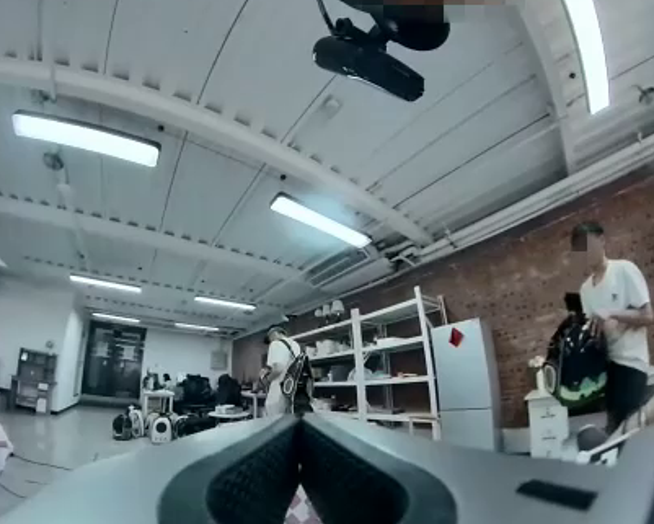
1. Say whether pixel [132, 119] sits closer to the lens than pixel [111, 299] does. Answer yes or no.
yes
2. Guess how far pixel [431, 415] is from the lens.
2.19 m
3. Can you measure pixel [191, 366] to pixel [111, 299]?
2.48 m
